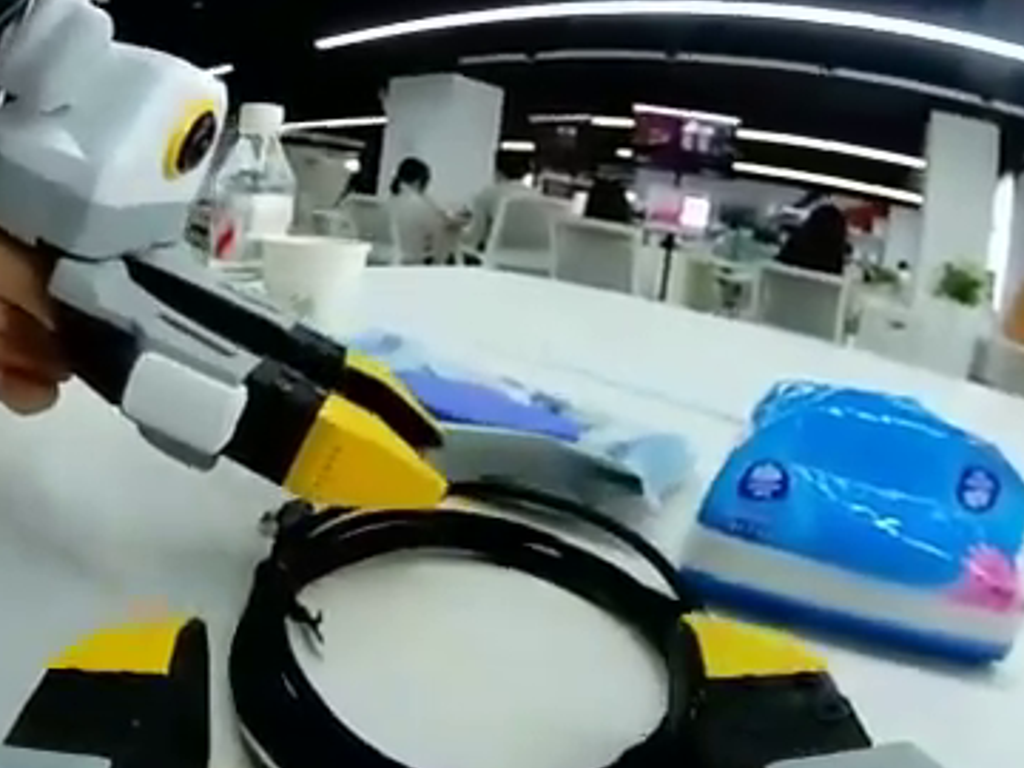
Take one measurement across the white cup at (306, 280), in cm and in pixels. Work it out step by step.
Actual size ≈ 5.9 cm
Endpoints: (265, 277), (359, 285)
Size in the image = √((359 − 265)² + (285 − 277)²) = 94 px
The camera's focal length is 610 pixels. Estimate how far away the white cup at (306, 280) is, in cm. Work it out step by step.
Depth = focal length × actual size ÷ size in the image = 610 × 5.9 ÷ 94 = 38.3 cm
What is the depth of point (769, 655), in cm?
8.1
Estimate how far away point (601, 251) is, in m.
2.57
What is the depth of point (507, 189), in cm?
307.9
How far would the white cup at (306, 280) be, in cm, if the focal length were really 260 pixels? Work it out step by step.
Depth = focal length × actual size ÷ size in the image = 260 × 5.9 ÷ 94 = 16.3 cm
